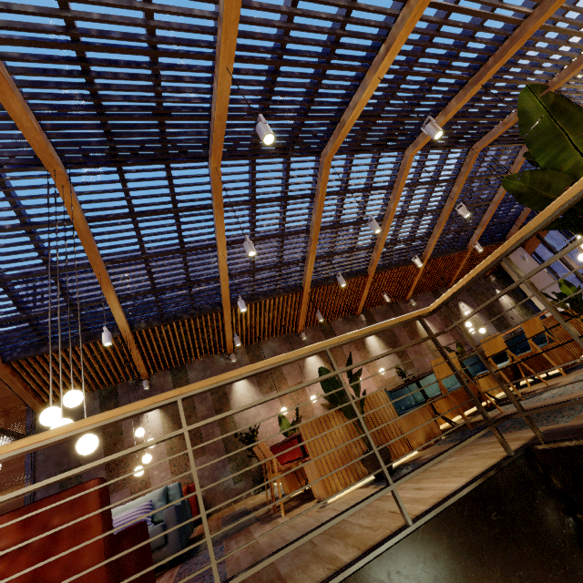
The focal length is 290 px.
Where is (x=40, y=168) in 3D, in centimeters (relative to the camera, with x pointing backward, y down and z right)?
(-497, -209, -428)

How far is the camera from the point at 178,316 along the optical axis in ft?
27.1

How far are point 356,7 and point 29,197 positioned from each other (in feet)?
20.0

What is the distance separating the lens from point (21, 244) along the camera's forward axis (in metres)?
5.55

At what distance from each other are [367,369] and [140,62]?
33.9ft

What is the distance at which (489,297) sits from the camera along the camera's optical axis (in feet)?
46.8

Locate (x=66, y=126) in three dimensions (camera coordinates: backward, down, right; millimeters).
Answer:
(-4449, -2524, -3427)

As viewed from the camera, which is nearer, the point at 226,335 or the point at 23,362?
the point at 23,362

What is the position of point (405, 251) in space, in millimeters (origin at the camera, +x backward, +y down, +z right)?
(-11016, -1497, 4320)

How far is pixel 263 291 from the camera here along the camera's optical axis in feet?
30.6

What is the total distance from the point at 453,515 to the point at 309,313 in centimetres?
916

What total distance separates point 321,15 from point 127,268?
33193mm

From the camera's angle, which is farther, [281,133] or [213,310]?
[213,310]

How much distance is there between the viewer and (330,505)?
2938 millimetres

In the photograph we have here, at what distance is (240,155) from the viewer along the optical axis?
20.6 feet

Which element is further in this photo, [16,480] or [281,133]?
[16,480]

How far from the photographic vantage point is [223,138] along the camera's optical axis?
5.34m

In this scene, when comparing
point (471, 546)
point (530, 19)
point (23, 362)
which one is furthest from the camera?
point (23, 362)

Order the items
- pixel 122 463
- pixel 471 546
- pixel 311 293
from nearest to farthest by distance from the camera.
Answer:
1. pixel 471 546
2. pixel 122 463
3. pixel 311 293

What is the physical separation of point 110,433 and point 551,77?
47.5 feet

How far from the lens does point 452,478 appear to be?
208 centimetres

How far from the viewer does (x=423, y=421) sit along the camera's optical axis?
3734 millimetres

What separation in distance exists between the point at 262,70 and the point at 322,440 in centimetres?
541
